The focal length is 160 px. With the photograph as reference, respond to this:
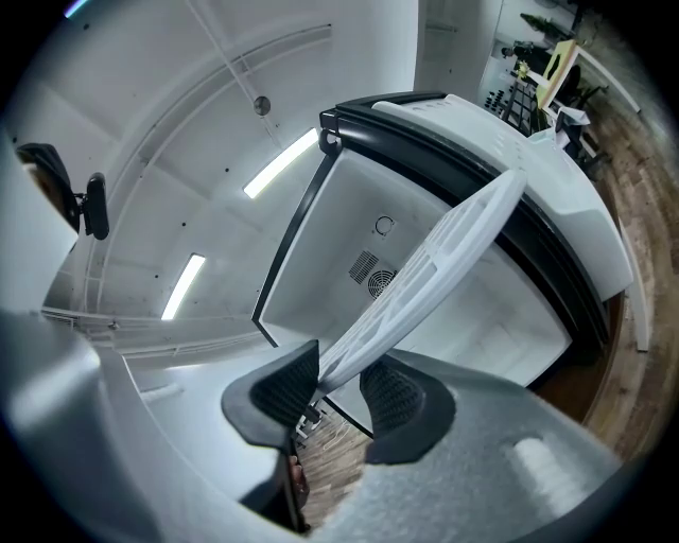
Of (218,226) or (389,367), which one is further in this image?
(218,226)

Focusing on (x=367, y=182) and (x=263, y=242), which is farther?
(x=263, y=242)

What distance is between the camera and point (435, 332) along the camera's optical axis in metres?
0.350

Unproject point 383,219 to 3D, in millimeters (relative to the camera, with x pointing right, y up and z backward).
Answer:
(107, 114, -372)

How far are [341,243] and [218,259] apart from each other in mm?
3293

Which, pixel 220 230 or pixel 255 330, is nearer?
pixel 220 230

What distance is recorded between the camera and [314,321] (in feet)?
1.346

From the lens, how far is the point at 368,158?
0.567 ft

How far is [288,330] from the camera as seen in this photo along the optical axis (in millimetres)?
347

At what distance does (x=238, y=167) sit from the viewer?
1.930 m

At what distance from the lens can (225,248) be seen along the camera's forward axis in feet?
8.755

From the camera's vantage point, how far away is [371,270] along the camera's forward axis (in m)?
0.407

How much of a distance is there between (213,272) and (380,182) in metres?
3.619

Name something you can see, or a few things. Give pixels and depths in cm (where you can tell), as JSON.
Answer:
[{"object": "shelf", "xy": [434, 264]}, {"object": "fridge", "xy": [468, 318], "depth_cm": 30.6}]

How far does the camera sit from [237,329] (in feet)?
12.404

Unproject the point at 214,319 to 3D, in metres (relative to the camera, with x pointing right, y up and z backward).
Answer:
(-2.970, -1.286, -3.136)

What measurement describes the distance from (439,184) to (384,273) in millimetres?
278

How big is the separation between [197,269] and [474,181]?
2.532m
